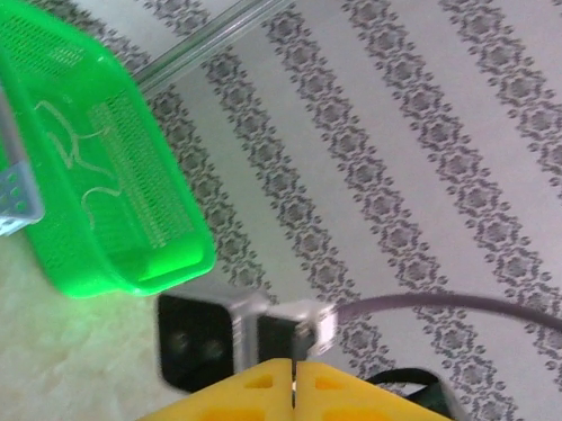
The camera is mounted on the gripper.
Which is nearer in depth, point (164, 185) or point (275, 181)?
point (164, 185)
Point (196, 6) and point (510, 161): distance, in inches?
22.3 inches
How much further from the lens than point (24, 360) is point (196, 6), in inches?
13.7 inches
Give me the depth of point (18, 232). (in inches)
18.7 inches
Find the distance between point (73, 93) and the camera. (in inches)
26.5 inches
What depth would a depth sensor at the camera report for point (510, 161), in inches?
26.3 inches
